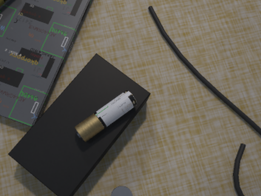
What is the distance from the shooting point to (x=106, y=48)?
24.8cm

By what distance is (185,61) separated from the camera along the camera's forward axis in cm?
24.5

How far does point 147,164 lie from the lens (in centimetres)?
22.0

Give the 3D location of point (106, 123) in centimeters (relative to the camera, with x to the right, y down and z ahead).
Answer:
(-1.8, 1.9, 18.9)

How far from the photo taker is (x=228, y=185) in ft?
0.72

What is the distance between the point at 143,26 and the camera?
257 mm

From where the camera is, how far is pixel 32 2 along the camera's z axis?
0.25 m

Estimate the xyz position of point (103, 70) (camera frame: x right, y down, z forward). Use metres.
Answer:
(-0.023, -0.023, 0.213)

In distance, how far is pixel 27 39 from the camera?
0.770 feet

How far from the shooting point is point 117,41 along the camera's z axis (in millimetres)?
251

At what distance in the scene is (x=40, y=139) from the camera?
0.19 meters
